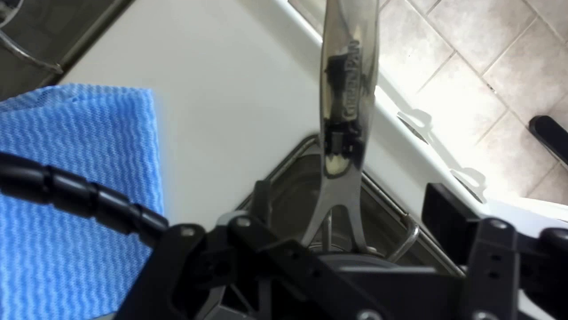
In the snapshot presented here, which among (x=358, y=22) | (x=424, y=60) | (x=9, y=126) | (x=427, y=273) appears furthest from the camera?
(x=424, y=60)

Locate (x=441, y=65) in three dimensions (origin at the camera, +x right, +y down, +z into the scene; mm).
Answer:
(574, -354, 1205)

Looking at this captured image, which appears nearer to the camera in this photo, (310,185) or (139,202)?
(139,202)

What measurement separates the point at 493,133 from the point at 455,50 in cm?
35.1

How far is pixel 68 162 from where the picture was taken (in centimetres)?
25.2

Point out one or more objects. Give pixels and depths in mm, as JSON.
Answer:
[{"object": "silver pan handle", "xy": [348, 88], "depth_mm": 154}, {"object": "folded blue cloth", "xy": [111, 133], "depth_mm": 253}]

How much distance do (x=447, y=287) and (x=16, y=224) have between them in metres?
0.29

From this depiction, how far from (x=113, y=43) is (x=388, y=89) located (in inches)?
12.19

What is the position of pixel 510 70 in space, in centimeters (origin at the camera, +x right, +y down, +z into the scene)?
(84.4, -34.1, 122.6)

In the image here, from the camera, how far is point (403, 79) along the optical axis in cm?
120.4

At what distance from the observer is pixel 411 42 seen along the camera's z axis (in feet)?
3.89

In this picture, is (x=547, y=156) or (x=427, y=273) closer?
(x=427, y=273)

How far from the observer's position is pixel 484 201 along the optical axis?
0.34 meters

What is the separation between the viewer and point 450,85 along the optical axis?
1217 millimetres

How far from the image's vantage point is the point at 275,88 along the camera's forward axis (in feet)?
0.87

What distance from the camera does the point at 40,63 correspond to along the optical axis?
246mm

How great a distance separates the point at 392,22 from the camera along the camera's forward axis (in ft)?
3.85

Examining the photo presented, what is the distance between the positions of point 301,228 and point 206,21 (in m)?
0.19
